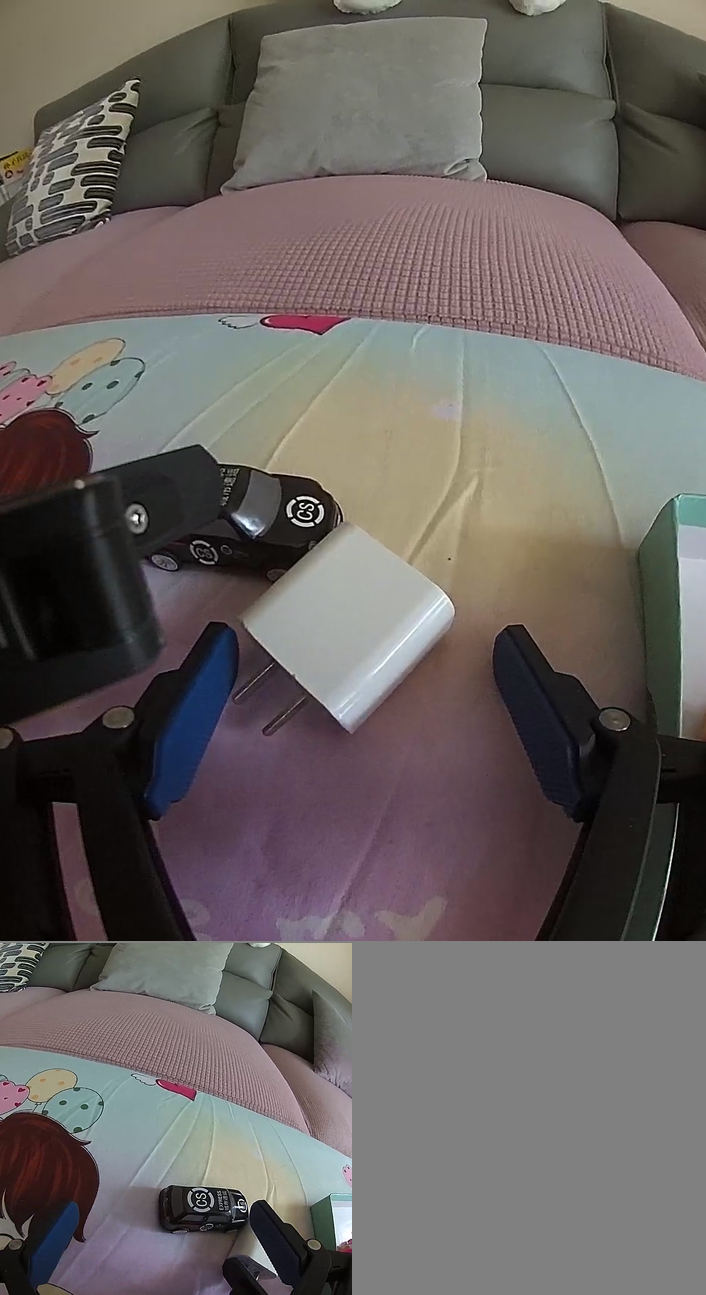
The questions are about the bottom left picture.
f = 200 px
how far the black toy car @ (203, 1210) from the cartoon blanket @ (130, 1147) The real-world distance between the black toy car @ (203, 1210) and the cartoon blanket @ (130, 1147) is approximately 7.8 cm.
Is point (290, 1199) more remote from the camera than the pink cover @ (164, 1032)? No
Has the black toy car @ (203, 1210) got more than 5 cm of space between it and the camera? Yes
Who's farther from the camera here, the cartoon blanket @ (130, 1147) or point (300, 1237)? For the cartoon blanket @ (130, 1147) versus point (300, 1237), the deeper object is the cartoon blanket @ (130, 1147).
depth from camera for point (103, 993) From where the picture was taken, point (103, 993) is about 48.3 cm away.
